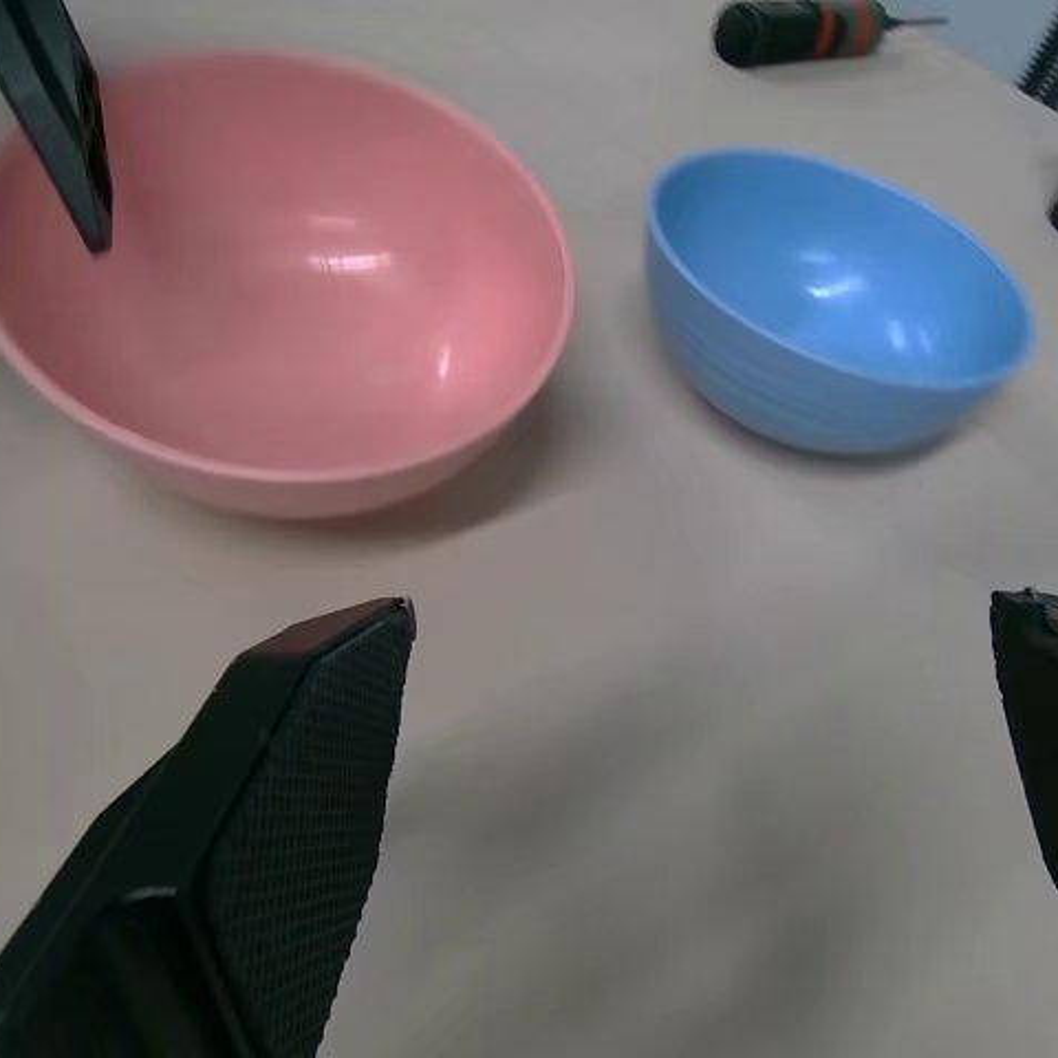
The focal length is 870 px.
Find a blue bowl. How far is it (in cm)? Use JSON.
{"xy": [829, 309], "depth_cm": 33.7}
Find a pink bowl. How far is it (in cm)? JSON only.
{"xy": [325, 307], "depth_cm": 27.6}
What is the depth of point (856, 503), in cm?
29.5
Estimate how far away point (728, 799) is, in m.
0.21
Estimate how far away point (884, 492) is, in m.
0.30
